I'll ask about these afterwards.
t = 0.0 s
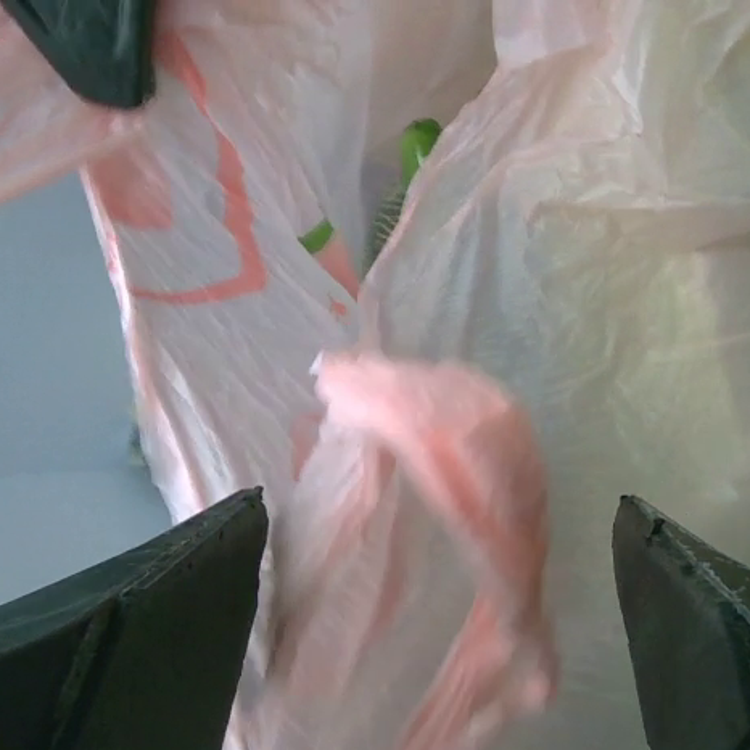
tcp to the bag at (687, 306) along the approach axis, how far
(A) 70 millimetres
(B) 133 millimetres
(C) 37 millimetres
(A) 70 millimetres
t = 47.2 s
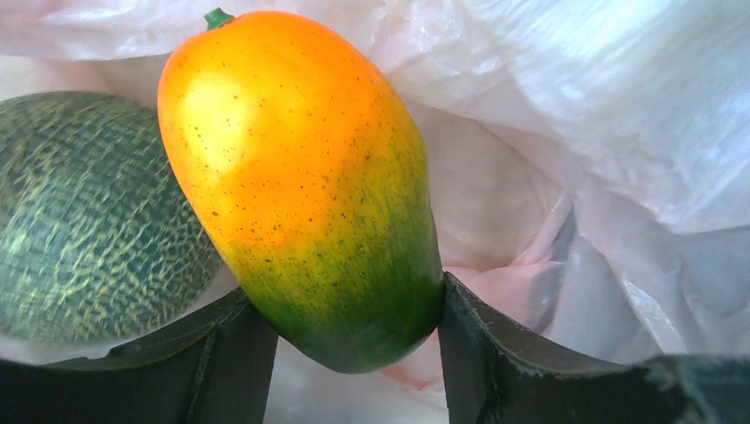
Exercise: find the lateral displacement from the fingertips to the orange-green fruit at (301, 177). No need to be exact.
left 9 millimetres
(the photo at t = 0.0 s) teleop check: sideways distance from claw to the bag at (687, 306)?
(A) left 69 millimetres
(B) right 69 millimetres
(B) right 69 millimetres
